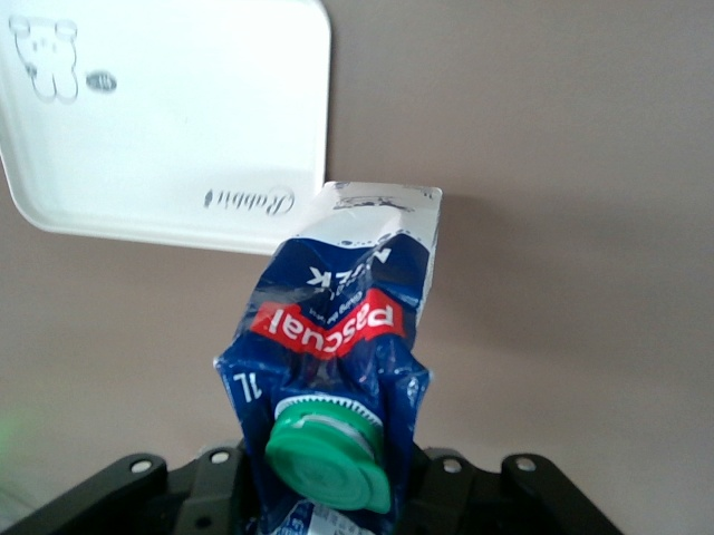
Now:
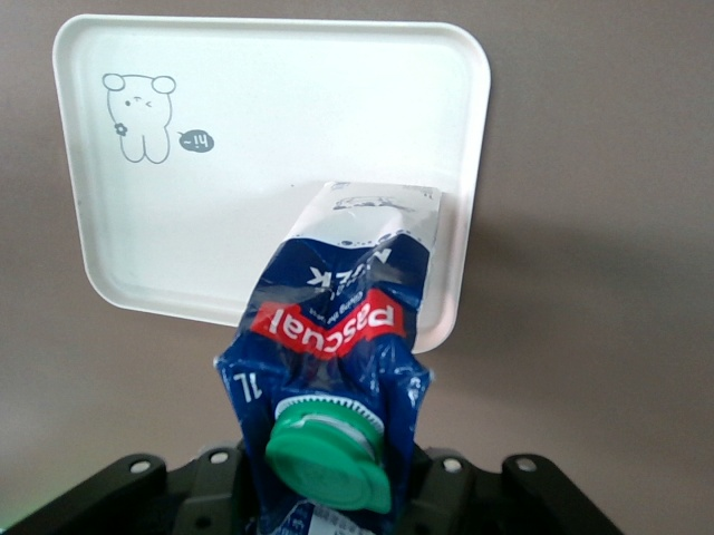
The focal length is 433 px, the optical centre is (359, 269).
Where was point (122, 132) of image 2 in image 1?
[32, 71]
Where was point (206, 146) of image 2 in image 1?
[111, 85]
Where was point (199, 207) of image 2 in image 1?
[110, 140]
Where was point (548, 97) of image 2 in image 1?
[380, 44]
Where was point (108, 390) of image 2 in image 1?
[45, 307]
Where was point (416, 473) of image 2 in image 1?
on the gripper
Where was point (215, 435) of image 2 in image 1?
[144, 339]
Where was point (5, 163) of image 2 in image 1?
out of view
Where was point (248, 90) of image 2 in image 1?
[142, 36]
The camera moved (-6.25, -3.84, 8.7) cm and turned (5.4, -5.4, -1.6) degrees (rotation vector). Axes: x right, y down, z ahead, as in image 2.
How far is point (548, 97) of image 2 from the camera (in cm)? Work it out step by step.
Match in image 1: (380, 44)
Lens distortion: small
Without the rotation = (380, 44) rotated by (-5.4, 5.4, 1.6) degrees = (425, 93)
Parallax in x = 425 - 548 = -123 px
Pixels from centre = 425 - 359 = 66 px
Depth = (focal length * move right - pixels from centre * move ahead) / parallax = (433 * (-6.25) - 66 * 8.7) / (-123) = (-2706.25 - 574.2) / (-123) = -3280.45 / (-123) = 26.7 cm
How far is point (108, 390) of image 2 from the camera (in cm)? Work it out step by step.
Match in image 1: (45, 307)
Lens distortion: small
Without the rotation = (45, 307) rotated by (-5.4, 5.4, 1.6) degrees = (99, 337)
Parallax in y = 337 - 390 = -53 px
Pixels from centre = 337 - 269 = 68 px
Depth = (focal length * move down - pixels from centre * move ahead) / parallax = (433 * (-3.84) - 68 * 8.7) / (-53) = (-1662.72 - 591.6) / (-53) = -2254.32 / (-53) = 42.5 cm
